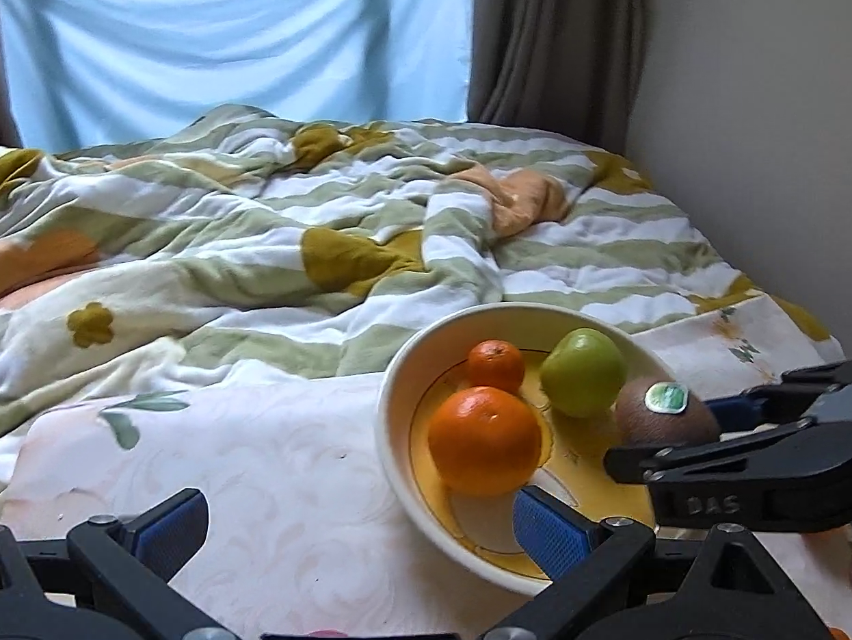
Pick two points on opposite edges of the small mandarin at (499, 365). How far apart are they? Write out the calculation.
Actual size ≈ 3.5 cm
Edges: (466, 359), (525, 371)
Size in pixels = sqrt((525 - 466)^2 + (371 - 359)^2) = 60 px
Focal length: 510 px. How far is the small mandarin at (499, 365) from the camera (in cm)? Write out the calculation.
Distance from the camera = focal length * actual size / size in pixels = 510 * 3.5 / 60 = 29.8 cm
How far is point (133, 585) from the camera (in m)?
0.073
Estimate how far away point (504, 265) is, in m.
0.725
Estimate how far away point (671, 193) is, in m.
1.015
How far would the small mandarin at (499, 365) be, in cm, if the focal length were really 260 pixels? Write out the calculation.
Distance from the camera = focal length * actual size / size in pixels = 260 * 3.5 / 60 = 15.2 cm
